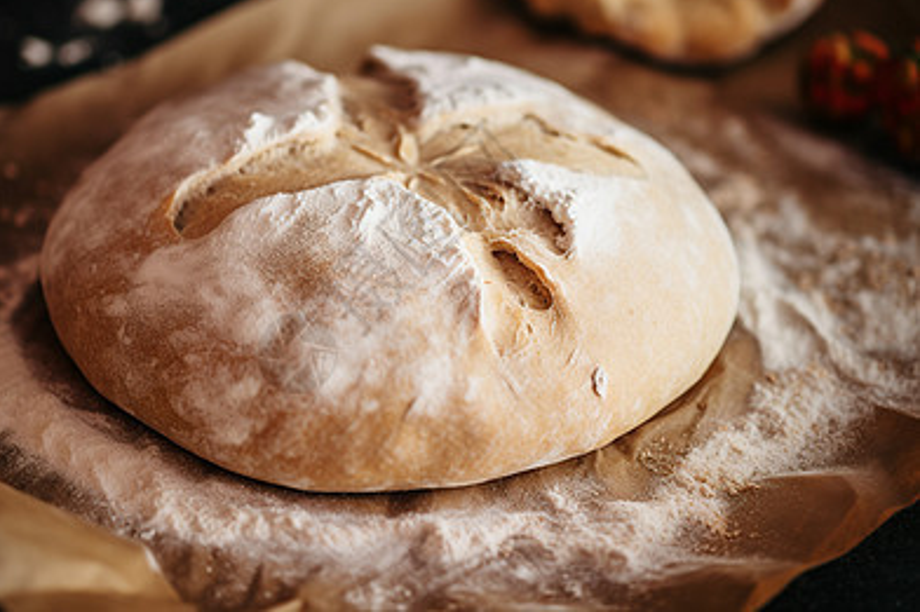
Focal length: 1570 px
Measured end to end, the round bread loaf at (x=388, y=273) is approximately twenty-two centimetres.
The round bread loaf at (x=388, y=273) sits forty-nine centimetres from the camera.
